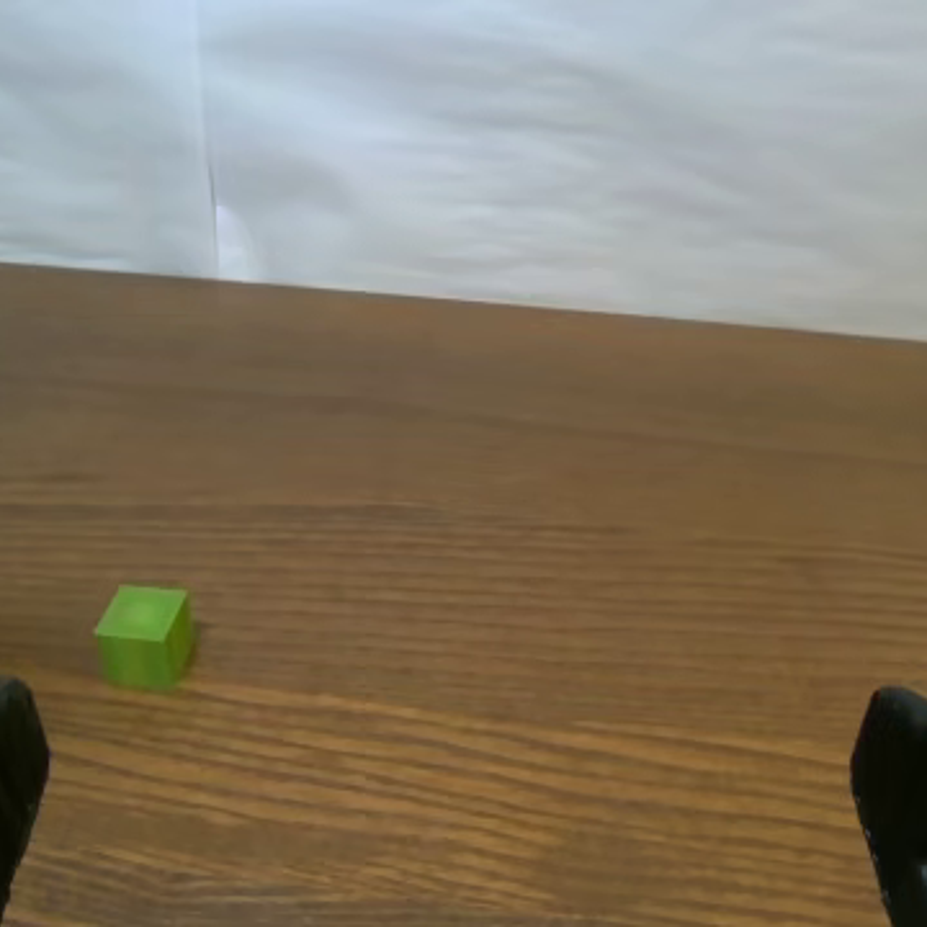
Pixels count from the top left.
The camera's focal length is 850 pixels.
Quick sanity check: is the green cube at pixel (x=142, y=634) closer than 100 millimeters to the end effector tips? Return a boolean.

false

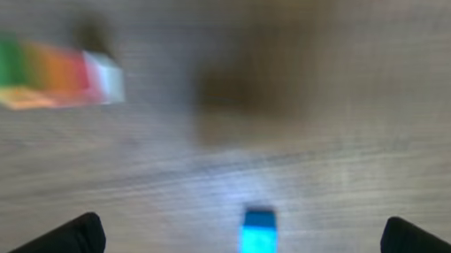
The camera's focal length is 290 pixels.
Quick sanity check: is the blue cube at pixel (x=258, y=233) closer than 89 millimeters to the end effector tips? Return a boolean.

false

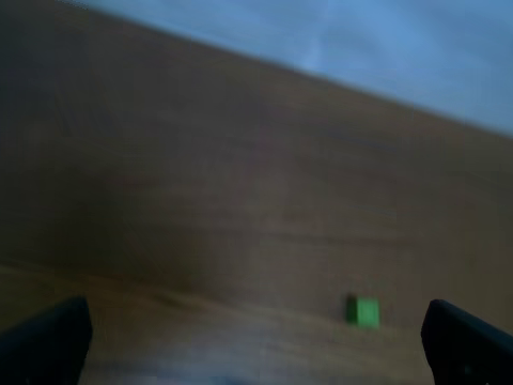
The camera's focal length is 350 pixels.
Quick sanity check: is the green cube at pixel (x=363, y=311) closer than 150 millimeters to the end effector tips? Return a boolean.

false

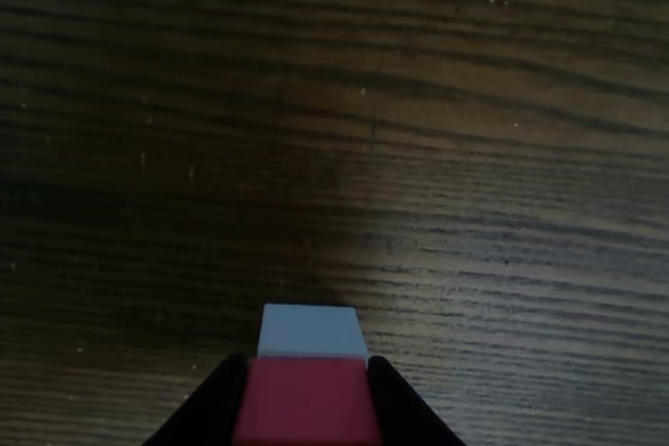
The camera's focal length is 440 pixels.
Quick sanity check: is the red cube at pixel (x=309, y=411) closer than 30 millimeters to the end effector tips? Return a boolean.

true

